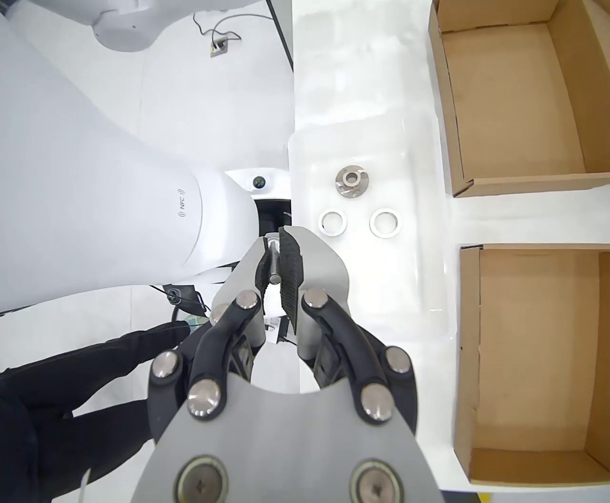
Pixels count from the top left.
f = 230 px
### Distance from the spot at column 395, row 68 to the spot at column 154, row 406, in cm? Just the number.
53.0

### The spot at column 449, row 119 is it farther from camera than the spot at column 221, row 28?
No.

### Which object, the metal flanged hub @ column 351, row 179 or the spot at column 64, row 23, has more distance to the camera?
spot at column 64, row 23

### What's the distance to the spot at column 395, row 68 from the camera position, in cm? Just the number.
38.8

### Measure how much further back the spot at column 325, row 32 is relative to the spot at column 154, row 406. [cm] Just the number.
36.6

